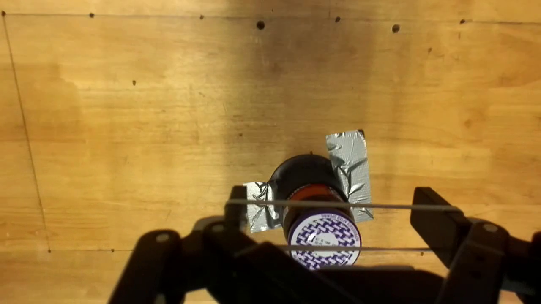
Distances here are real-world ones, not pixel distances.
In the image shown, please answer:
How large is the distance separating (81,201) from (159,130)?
0.145 metres

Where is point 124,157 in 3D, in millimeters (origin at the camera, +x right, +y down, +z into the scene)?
(-189, 5, 398)

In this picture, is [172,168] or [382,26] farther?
[172,168]

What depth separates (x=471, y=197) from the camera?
417 mm

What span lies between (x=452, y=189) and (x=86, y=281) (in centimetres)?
52.1

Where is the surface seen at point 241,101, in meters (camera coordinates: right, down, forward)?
(-0.038, -0.065, 0.384)

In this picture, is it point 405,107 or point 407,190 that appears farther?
point 407,190

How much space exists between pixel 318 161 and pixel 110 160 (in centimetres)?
26.6

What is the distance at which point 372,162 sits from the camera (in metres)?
0.404

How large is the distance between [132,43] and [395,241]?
42.5cm

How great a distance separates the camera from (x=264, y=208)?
1.362ft

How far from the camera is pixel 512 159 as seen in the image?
40.5cm

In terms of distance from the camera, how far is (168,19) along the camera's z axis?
1.187 feet

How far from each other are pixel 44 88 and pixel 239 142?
9.61 inches

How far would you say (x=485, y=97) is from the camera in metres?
0.387

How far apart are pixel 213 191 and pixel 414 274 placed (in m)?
0.343

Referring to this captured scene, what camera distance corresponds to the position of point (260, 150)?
0.399 meters

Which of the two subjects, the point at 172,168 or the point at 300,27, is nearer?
the point at 300,27

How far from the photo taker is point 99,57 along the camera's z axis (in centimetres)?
37.0

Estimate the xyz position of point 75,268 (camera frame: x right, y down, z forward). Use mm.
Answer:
(-276, 161, 434)

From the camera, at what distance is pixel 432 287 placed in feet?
0.280
